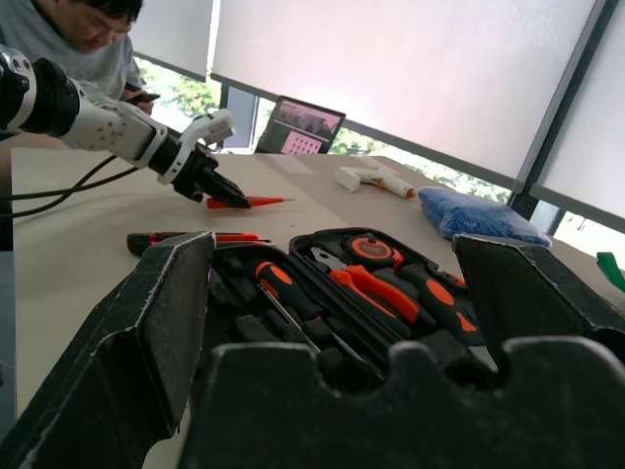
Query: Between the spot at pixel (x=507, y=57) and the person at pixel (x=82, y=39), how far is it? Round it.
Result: Approximately 38 inches
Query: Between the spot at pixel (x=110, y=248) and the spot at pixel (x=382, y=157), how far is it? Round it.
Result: Approximately 30 inches
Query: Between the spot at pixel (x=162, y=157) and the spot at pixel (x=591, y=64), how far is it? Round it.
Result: Approximately 32 inches
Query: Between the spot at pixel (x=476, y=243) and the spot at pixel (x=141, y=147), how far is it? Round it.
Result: Approximately 16 inches
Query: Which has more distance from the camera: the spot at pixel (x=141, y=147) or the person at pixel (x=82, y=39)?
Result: The person at pixel (x=82, y=39)
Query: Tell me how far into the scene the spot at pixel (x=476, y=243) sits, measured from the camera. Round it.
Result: Approximately 4 inches
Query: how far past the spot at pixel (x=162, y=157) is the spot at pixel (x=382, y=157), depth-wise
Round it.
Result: Approximately 22 inches
